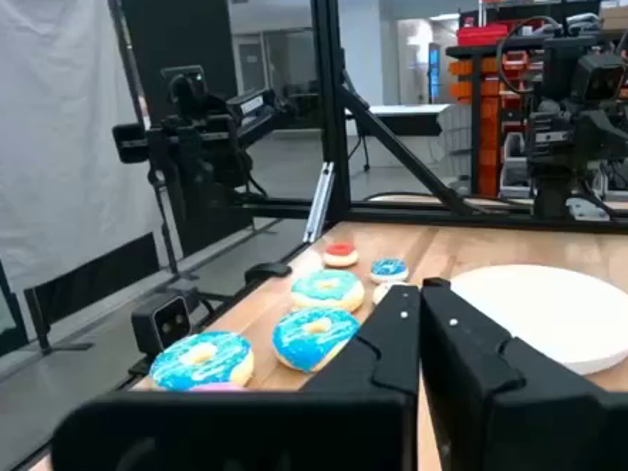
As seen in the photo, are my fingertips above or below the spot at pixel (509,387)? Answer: The fingertips appear above the spot at pixel (509,387) in the photo.
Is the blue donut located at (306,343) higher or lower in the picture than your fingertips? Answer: The blue donut located at (306,343) is lower in the picture.
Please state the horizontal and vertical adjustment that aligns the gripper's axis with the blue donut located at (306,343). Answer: It's 71 millimetres left and 193 millimetres down.
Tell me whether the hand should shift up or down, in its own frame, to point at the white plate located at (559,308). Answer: Move the gripper down.
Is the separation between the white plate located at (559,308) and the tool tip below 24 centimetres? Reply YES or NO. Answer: NO
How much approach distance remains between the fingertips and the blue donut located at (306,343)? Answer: Approximately 246 millimetres.
